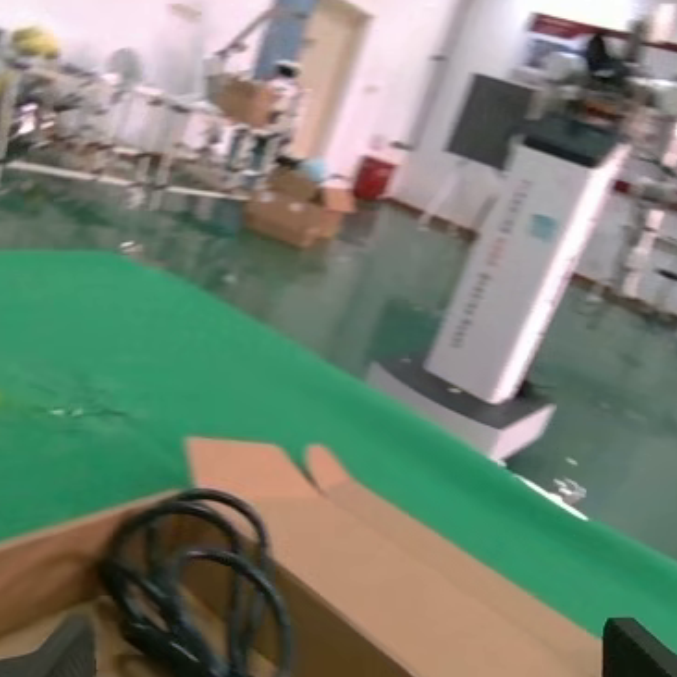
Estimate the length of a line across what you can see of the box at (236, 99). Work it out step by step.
Physical size: about 41.2 cm
Opposite edges: (216, 94), (273, 108)
Size in pixels = sqrt((273 - 216)^2 + (108 - 94)^2) = 59 px
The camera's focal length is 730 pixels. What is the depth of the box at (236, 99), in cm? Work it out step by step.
Distance = focal length * physical size / size in pixels = 730 * 41.2 / 59 = 509.8 cm
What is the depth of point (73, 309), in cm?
77.5
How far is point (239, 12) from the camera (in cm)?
529.9
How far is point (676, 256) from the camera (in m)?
5.847
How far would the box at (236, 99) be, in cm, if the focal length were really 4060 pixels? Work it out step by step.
Distance = focal length * physical size / size in pixels = 4060 * 41.2 / 59 = 2835.1 cm
